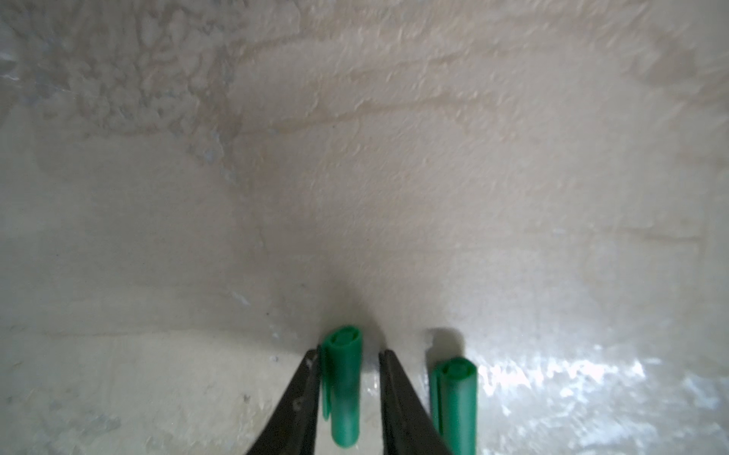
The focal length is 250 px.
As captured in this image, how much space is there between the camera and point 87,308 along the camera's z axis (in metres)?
0.118

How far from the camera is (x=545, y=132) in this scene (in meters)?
0.078

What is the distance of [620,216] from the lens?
0.078 m

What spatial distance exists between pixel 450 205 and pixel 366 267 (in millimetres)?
36

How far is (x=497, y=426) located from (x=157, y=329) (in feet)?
0.474

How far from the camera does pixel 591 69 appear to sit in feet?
0.241

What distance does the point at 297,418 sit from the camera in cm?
6.4

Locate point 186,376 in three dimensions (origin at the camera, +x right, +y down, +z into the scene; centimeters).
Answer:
(-7.5, 6.6, 11.5)

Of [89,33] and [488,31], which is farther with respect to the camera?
[89,33]

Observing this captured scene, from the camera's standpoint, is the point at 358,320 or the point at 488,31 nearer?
the point at 488,31

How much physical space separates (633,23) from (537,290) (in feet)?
0.250

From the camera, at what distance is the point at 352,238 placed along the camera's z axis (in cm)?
9.2

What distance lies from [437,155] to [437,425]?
0.093m

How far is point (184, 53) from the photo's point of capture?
9.2 cm

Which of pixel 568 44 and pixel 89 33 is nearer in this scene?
pixel 568 44

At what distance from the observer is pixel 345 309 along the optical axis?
0.318ft

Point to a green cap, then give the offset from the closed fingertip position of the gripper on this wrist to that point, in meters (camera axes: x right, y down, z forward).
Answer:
[343,385], offset (-0.003, 0.005, -0.004)

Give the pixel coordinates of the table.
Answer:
(355, 177)

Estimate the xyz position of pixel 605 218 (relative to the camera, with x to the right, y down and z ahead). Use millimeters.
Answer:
(79, -1, 79)
